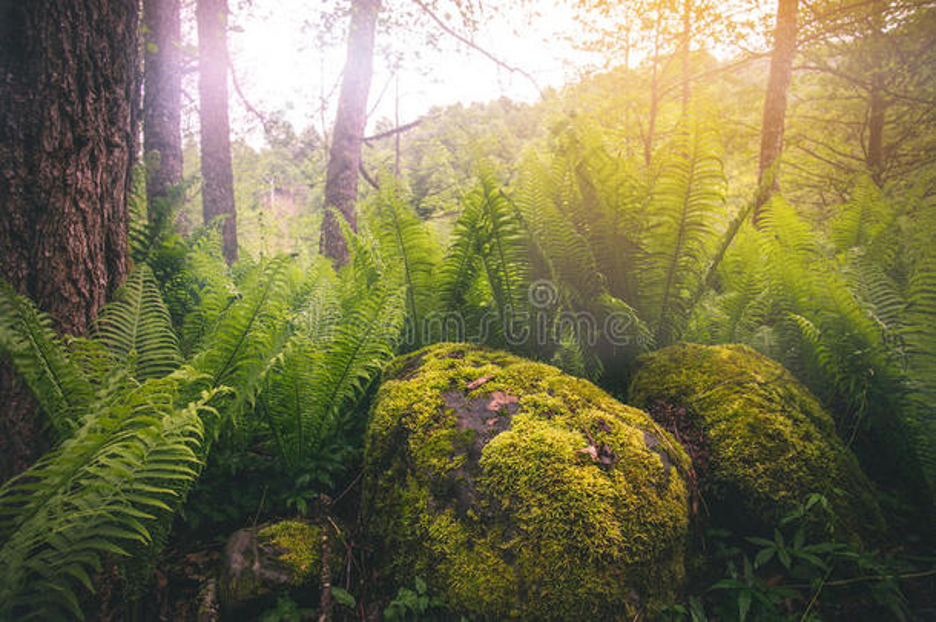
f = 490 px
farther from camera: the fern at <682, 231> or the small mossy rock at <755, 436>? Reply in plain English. As for the fern at <682, 231> and the small mossy rock at <755, 436>, the farther away is the fern.
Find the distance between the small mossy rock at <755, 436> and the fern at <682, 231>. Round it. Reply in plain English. Straight-line distance, the small mossy rock at <755, 436> to the fern at <682, 231>: 0.8 m.
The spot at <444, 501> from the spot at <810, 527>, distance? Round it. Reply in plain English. Measured point to point, the spot at <444, 501> and the spot at <810, 527> are 0.9 m apart.
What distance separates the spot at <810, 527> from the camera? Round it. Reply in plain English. The camera depth at the spot at <810, 527> is 1.2 m.
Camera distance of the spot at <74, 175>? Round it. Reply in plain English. The estimated depth of the spot at <74, 175> from the camera is 1.3 m.
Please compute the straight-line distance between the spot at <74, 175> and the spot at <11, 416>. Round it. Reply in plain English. The Euclidean distance from the spot at <74, 175> to the spot at <11, 416> measures 0.6 m.
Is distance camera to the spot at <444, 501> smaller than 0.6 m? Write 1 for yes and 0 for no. 0
